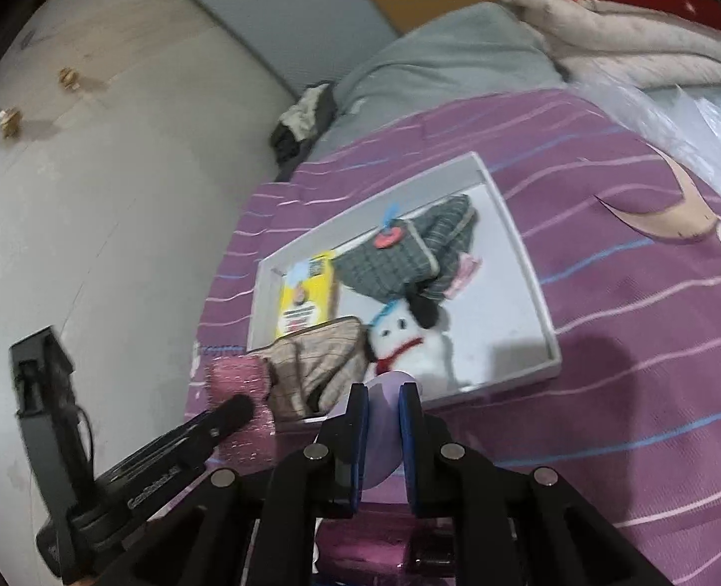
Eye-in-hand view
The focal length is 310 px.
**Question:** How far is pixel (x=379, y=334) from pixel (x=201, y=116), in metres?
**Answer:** approx. 0.746 metres

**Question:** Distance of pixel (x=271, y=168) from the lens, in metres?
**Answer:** approx. 0.794 metres

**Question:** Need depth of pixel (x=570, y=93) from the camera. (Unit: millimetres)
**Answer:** approx. 265 millimetres

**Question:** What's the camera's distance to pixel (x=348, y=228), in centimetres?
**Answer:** approx. 31.1 centimetres

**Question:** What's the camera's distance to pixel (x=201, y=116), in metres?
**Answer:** approx. 0.602 metres

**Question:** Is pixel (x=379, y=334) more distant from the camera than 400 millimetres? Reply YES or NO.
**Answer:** NO

